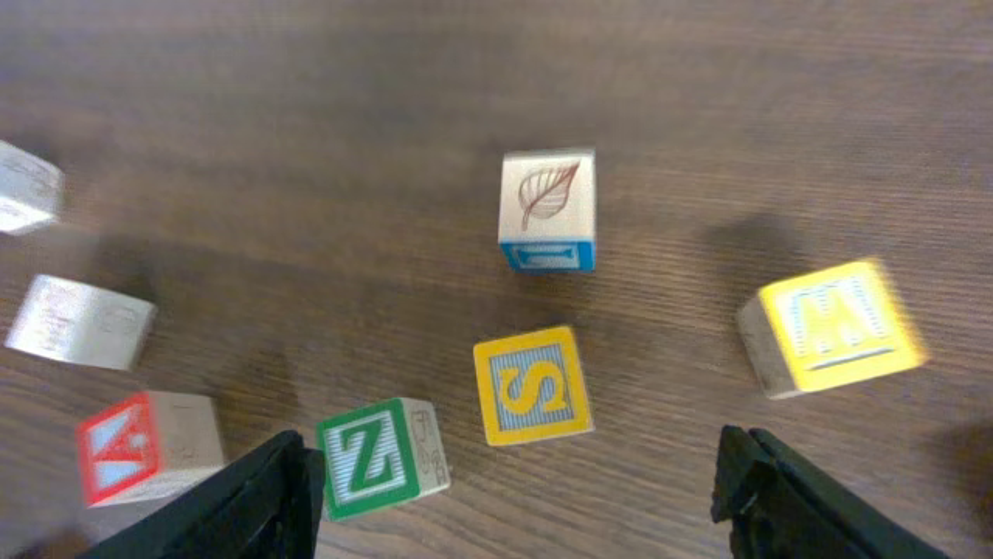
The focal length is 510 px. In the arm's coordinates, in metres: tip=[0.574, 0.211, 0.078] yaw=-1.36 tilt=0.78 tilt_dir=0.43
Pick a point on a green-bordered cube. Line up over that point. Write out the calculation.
Green-bordered cube: at (380, 441)
Going straight down, the gripper lands at: (543, 457)
Error right in the image ≈ -0.045 m
Error up in the image ≈ 0.005 m
Image right, in the arm's axes = (cos(yaw), sin(yaw)) = (cos(-1.36), sin(-1.36)) = (0.209, -0.978)
Image up, in the arm's axes = (-sin(yaw), cos(yaw)) = (0.978, 0.209)
Move = error right × image right + error up × image up = -0.045 × (0.209, -0.978) + 0.005 × (0.978, 0.209) = (-0.005, 0.045) m
New position = tip + move = (0.574, 0.211) + (-0.005, 0.045) = (0.569, 0.256) m
Distance to move = √((-0.005)² + 0.045²) = 0.045 m
Lined up to begin with (within 0.02 m)? 0.045 ≥ 0.02, so no
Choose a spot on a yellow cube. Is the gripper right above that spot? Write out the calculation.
Yellow cube: at (529, 373)
Going straight down, the gripper lands at: (543, 457)
Error right in the image ≈ 0.001 m
Error up in the image ≈ 0.023 m
Image right, in the arm's axes = (cos(yaw), sin(yaw)) = (cos(-1.36), sin(-1.36)) = (0.209, -0.978)
Image up, in the arm's axes = (-sin(yaw), cos(yaw)) = (0.978, 0.209)
Move = error right × image right + error up × image up = 0.001 × (0.209, -0.978) + 0.023 × (0.978, 0.209) = (0.023, 0.004) m
New position = tip + move = (0.574, 0.211) + (0.023, 0.004) = (0.597, 0.215) m
Distance to move = √(0.023² + 0.004²) = 0.023 m
Lined up (within 0.02 m)? 0.023 ≥ 0.02, so no
